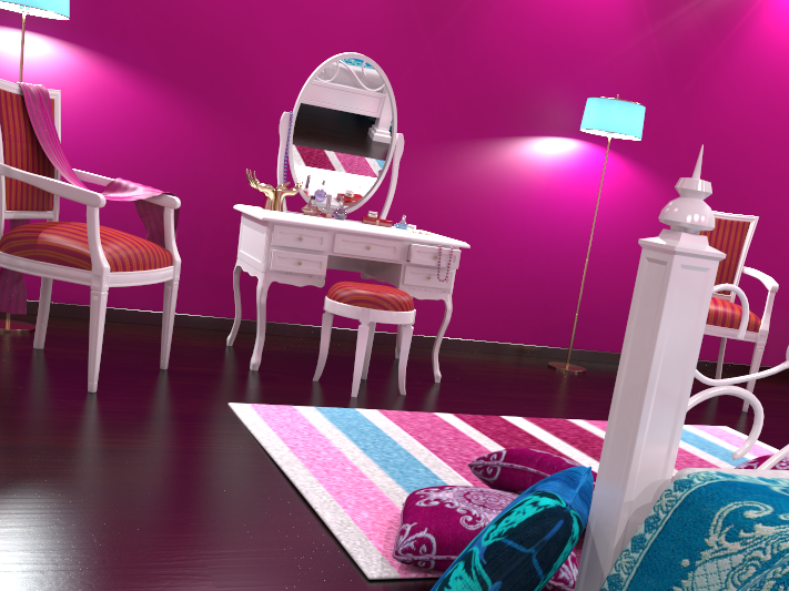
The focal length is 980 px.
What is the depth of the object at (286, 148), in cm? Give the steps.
Edge pixels: (288, 111), (286, 182)
Actual span ≈ 29.4 cm
Apparent span = √((288 − 286)² + (182 − 111)²) = 71 px
Depth = focal length × actual span ÷ apparent span = 980 × 29.4 ÷ 71 = 405.8 cm
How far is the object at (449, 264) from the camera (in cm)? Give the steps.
Edge pixels: (447, 247), (443, 282)
Actual span ≈ 14.0 cm
Apparent span = √((447 − 443)² + (282 − 247)²) = 35 px
Depth = focal length × actual span ÷ apparent span = 980 × 14.0 ÷ 35 = 392.0 cm
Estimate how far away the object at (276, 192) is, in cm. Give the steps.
Edge pixels: (246, 175), (299, 191)
Actual span ≈ 22.6 cm
Apparent span = √((299 − 246)² + (191 − 175)²) = 55 px
Depth = focal length × actual span ÷ apparent span = 980 × 22.6 ÷ 55 = 402.7 cm
